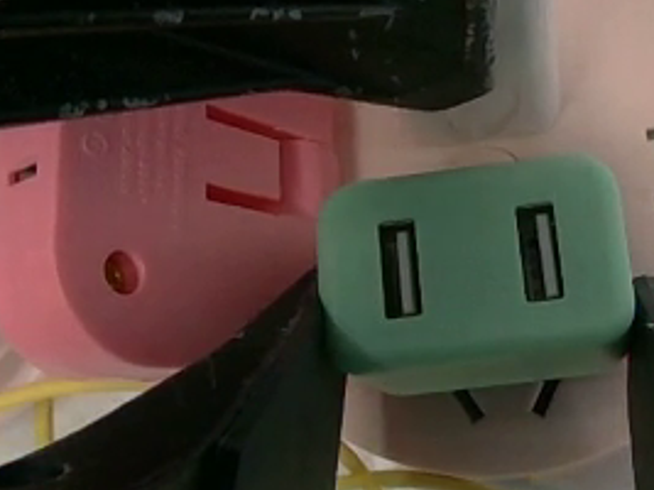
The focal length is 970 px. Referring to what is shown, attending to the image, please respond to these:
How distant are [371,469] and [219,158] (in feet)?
0.28

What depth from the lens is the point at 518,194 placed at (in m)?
0.12

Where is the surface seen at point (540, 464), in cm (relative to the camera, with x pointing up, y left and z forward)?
(-3.6, -3.5, 15.6)

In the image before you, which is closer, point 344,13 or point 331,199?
point 344,13

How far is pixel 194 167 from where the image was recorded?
14.6 cm

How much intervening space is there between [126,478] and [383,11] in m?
0.05

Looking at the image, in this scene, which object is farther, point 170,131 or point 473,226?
point 170,131

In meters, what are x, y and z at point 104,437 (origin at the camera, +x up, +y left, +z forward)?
(-0.017, 0.019, 0.090)

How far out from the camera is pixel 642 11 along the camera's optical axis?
0.537 feet

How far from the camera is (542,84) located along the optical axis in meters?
0.15

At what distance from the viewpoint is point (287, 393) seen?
0.344 feet

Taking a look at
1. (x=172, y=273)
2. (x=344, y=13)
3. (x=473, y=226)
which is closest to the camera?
(x=344, y=13)

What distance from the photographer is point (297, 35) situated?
0.10 meters

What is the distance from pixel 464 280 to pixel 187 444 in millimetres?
44

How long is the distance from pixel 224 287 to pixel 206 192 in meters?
0.01

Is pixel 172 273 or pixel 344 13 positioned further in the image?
pixel 172 273

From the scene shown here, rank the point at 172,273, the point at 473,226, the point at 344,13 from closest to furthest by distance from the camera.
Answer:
the point at 344,13
the point at 473,226
the point at 172,273

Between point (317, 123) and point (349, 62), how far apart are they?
5.0cm

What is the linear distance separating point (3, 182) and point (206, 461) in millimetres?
72

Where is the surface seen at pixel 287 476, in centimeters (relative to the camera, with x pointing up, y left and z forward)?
(-2.4, 0.4, 10.5)

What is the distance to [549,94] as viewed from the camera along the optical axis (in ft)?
0.50

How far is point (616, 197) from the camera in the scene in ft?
0.38

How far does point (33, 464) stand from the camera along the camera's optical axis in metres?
0.08
